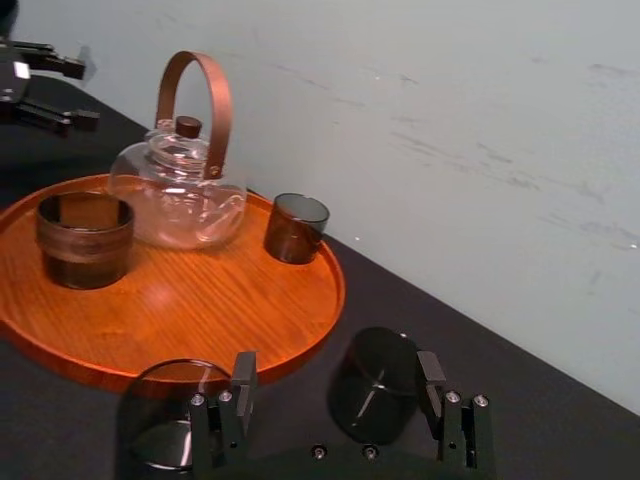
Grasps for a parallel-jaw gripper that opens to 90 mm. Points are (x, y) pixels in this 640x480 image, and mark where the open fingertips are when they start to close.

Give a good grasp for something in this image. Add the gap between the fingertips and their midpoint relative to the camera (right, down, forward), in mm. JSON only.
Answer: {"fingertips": [[22, 238], [143, 240]], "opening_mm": 90, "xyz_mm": [-202, -5, 336]}

